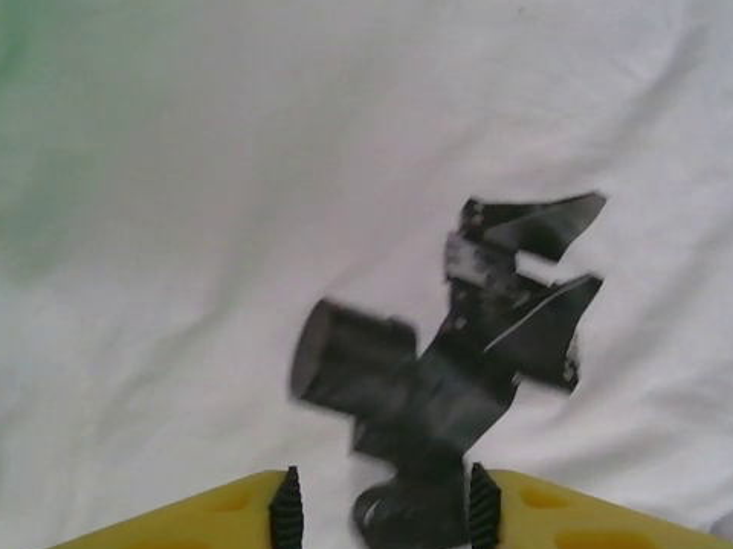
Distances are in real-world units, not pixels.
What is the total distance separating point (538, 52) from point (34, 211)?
19.1cm

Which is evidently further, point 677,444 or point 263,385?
point 677,444

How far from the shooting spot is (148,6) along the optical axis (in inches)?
8.08

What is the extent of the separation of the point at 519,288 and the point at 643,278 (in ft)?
0.174

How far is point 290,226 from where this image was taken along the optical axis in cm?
20.6

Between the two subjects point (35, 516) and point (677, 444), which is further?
point (677, 444)

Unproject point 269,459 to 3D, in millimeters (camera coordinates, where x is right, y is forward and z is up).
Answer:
(-32, 196, -61)

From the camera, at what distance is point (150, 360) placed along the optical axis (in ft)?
0.630

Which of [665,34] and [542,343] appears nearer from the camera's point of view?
[542,343]

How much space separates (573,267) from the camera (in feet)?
0.744

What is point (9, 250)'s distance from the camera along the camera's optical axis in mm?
187

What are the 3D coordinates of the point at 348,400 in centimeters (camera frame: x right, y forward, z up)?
(-0.6, 20.3, -4.3)

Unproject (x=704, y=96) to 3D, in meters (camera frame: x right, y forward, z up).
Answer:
(0.143, 0.249, 0.075)

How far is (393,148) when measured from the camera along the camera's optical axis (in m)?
0.217

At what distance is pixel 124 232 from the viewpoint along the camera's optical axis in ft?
0.640

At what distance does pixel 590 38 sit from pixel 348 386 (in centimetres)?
16.9

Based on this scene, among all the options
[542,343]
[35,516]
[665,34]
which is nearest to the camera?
[35,516]

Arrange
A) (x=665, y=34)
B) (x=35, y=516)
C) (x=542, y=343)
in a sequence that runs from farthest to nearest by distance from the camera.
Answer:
(x=665, y=34), (x=542, y=343), (x=35, y=516)

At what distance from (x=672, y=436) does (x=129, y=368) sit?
0.199m

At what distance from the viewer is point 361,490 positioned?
0.658 ft

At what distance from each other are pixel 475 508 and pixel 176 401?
0.425 ft

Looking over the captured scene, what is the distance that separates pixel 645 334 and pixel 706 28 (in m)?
0.137

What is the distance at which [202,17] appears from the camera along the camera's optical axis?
209 mm
